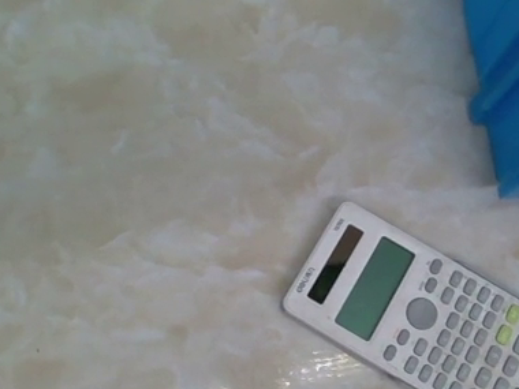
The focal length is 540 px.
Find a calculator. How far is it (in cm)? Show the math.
Pixel: (436, 329)
Opposite edges: (407, 384), (473, 272)
Span in pixels = √((473 − 407)² + (384 − 272)²) = 130 px
Real span ≈ 7.7 cm
Distance from the camera = focal length × real span ÷ span in pixels = 540 × 7.7 ÷ 130 = 32.0 cm
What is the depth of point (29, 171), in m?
0.329
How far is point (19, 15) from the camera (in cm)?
35.3
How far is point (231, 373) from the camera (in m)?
0.311
